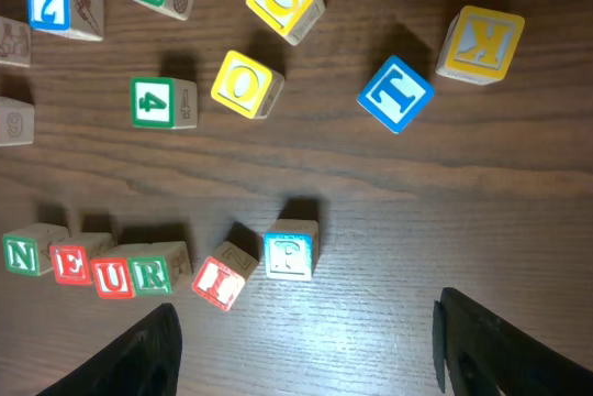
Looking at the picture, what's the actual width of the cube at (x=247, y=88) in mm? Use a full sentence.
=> The cube at (x=247, y=88) has a width of 37 millimetres.
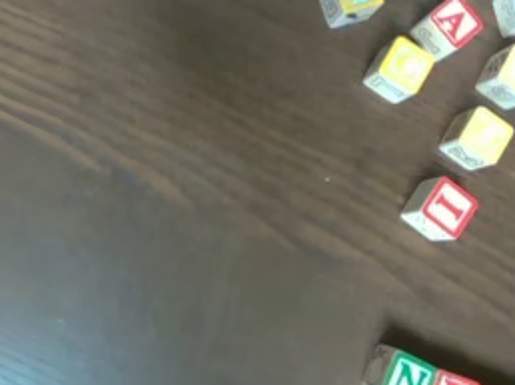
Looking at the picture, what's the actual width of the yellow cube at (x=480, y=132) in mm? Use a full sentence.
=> The yellow cube at (x=480, y=132) has a width of 37 millimetres.
